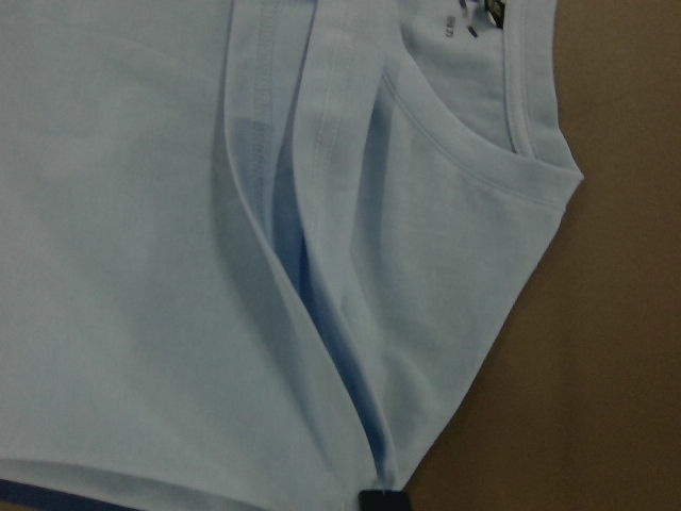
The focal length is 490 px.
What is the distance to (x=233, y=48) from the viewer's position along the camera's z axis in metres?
0.240

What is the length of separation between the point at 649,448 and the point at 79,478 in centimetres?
23.0

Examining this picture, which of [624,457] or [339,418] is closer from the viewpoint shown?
[339,418]

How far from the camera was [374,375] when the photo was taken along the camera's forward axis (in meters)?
0.208

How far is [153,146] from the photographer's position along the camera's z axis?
9.00 inches

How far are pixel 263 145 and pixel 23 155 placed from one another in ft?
0.361

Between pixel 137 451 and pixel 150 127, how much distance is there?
0.466 feet

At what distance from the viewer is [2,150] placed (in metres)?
0.227

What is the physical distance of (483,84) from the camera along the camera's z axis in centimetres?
23.8

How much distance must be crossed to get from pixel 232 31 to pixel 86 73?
7.3 cm

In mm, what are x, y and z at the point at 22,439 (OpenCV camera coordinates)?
(-123, 71, 188)

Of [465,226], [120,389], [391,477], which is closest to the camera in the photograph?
[391,477]

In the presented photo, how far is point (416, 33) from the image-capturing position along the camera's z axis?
0.798ft

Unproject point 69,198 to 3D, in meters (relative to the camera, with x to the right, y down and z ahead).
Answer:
(-0.123, -0.025, 0.222)

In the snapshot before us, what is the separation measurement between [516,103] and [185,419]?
0.205m

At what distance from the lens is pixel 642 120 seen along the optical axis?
236mm

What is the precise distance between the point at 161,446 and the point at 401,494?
3.62 inches

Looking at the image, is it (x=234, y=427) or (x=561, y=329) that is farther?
(x=561, y=329)

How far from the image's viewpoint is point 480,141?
0.759ft

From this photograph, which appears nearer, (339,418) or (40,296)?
(339,418)

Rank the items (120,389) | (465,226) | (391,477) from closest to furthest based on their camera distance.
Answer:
(391,477) → (120,389) → (465,226)

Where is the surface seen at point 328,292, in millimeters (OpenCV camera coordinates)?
(-6, 16, 209)

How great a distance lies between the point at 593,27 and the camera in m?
0.247
